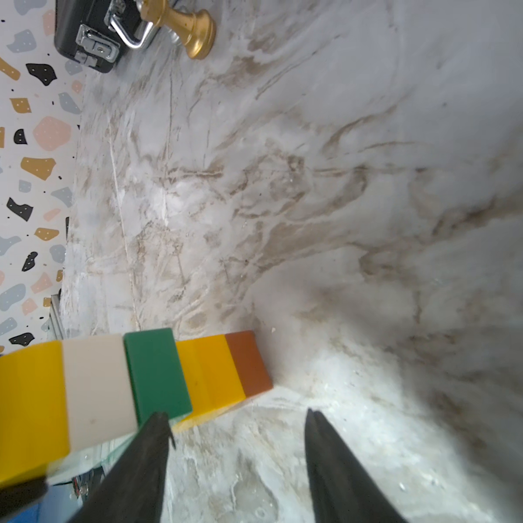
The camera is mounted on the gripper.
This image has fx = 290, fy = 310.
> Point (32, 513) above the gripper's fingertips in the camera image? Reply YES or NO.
NO.
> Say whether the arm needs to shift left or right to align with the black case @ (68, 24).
Left.
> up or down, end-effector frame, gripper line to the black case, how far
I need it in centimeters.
Up 15.6 centimeters.
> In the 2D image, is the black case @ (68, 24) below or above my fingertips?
Above.
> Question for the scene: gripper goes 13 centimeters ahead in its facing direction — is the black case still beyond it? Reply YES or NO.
YES.
